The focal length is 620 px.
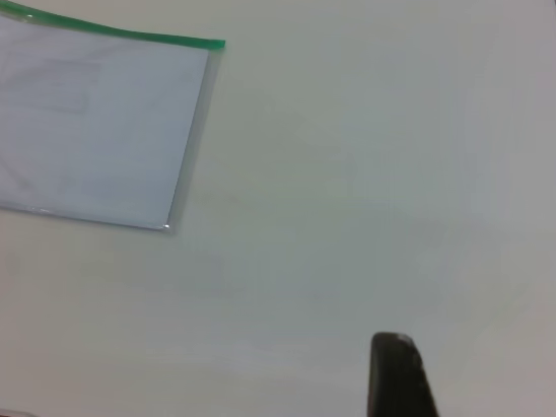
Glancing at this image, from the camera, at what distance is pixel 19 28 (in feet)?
2.058

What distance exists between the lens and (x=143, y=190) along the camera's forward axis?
539 mm

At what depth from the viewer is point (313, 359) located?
47.3cm

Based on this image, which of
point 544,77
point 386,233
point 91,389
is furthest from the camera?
point 544,77

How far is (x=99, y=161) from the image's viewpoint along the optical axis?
21.67 inches

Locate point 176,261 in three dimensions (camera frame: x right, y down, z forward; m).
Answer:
(-0.084, 0.043, 0.507)

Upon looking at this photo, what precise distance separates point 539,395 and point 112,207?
371 mm

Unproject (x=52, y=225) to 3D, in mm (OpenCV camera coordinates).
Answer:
(-188, 14, 515)

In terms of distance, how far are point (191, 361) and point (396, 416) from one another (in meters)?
0.389

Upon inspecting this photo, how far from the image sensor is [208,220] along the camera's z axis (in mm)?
529

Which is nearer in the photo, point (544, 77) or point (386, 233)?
point (386, 233)

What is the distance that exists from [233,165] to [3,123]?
0.701ft

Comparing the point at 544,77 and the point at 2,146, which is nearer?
the point at 2,146

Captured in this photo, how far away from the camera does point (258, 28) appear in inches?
25.81

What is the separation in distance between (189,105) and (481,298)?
31.7 centimetres

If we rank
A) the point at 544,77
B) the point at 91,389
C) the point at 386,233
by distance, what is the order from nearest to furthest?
the point at 91,389, the point at 386,233, the point at 544,77

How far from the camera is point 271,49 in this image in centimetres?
64.2

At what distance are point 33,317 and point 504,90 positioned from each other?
0.491m

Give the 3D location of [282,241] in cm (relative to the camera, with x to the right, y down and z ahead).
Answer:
(0.4, 2.9, 52.4)

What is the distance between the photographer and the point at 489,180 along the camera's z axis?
57.5cm

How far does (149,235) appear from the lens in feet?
1.696

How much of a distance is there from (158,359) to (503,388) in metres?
0.261
